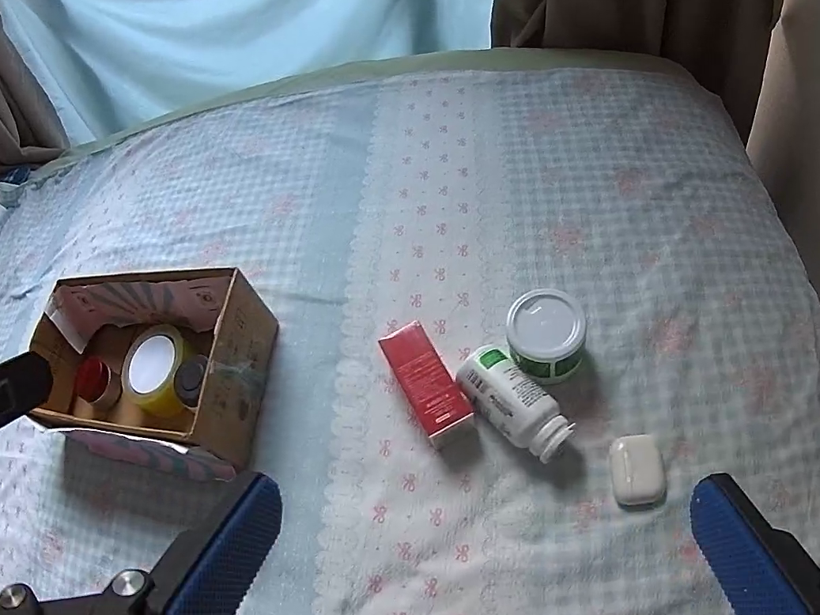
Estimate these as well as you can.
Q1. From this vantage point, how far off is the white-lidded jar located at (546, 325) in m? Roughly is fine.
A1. 0.40

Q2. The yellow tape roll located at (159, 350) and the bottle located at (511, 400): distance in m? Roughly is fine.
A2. 0.37

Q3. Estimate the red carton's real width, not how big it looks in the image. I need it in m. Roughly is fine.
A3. 0.04

